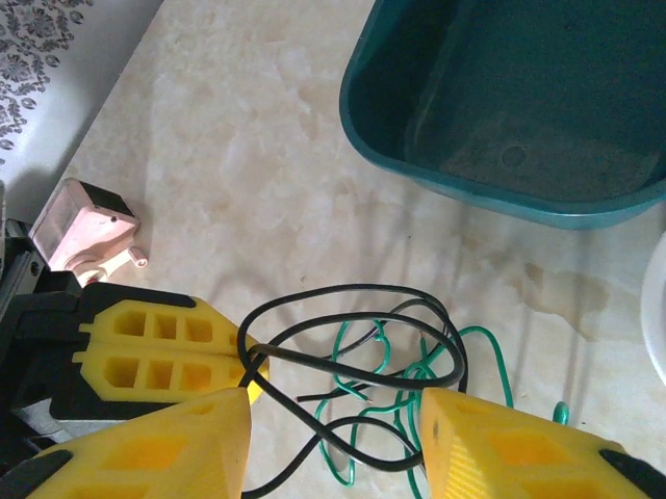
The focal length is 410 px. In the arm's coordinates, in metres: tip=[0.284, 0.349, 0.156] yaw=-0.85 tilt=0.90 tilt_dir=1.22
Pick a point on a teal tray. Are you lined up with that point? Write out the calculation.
Teal tray: at (521, 108)
Going straight down, the gripper lands at: (476, 392)
Gap right in the image ≈ 0.043 m
Gap up in the image ≈ 0.152 m
Image right, in the arm's axes = (cos(yaw), sin(yaw)) = (cos(-0.85), sin(-0.85)) = (0.660, -0.751)
Image up, in the arm's axes = (-sin(yaw), cos(yaw)) = (0.751, 0.660)
Move = gap right × image right + gap up × image up = 0.043 × (0.660, -0.751) + 0.152 × (0.751, 0.660) = (0.143, 0.068) m
Target = tip + move = (0.284, 0.349) + (0.143, 0.068) = (0.427, 0.417) m
Length of the move = √(0.143² + 0.068²) = 0.158 m
Lined up (within 0.02 m)? 0.158 ≥ 0.02, so no
